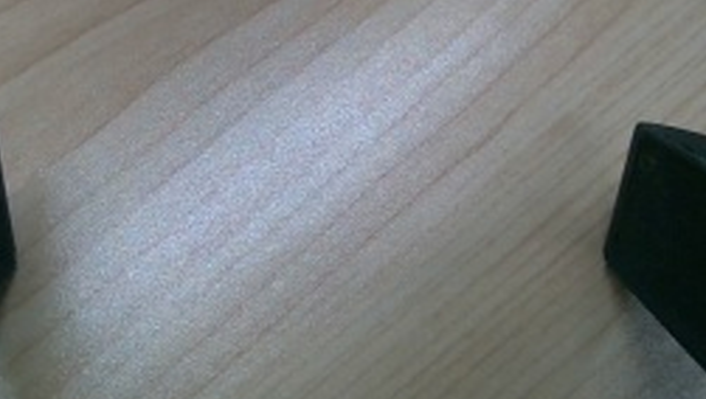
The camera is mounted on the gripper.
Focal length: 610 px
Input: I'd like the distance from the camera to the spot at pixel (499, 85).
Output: Approximately 0.114 metres.
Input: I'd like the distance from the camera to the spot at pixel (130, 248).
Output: Approximately 0.096 metres.
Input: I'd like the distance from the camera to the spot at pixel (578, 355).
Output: Approximately 0.101 metres.
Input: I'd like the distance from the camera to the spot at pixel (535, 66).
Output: Approximately 0.116 metres.
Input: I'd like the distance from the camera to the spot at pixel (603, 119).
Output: Approximately 0.115 metres.
